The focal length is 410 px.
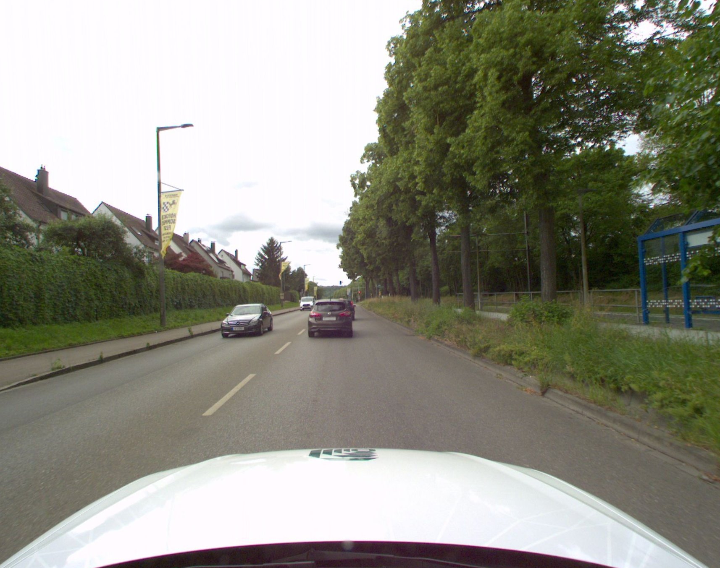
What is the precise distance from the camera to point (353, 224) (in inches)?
1328

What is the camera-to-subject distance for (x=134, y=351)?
42.5 feet

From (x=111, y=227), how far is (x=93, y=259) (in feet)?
6.62

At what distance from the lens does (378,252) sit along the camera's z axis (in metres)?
35.1

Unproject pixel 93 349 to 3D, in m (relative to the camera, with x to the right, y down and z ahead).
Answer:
(-8.96, 2.19, 13.17)

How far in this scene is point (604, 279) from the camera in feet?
113

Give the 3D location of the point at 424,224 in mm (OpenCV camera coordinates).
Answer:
(3744, -3422, 24068)

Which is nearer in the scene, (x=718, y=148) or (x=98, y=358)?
(x=718, y=148)

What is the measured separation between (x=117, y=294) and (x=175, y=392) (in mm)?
16069

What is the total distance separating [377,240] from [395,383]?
942 inches

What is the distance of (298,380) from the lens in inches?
294

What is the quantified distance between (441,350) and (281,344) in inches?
211

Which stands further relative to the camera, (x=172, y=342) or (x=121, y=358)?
(x=172, y=342)

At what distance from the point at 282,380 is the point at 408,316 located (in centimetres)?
1506

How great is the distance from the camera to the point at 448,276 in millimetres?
72264

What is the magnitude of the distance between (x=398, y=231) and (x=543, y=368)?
75.3 ft

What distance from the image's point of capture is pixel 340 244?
2037 inches

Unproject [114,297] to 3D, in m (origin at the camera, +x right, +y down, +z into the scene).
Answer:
(-12.34, 0.66, 19.80)

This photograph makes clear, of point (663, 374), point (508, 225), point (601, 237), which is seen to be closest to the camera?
point (663, 374)

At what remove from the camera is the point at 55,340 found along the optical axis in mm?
13439

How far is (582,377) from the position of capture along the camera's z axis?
579cm

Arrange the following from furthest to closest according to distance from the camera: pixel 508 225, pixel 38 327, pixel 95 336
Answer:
pixel 508 225 > pixel 95 336 > pixel 38 327

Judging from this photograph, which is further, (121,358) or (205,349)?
(205,349)
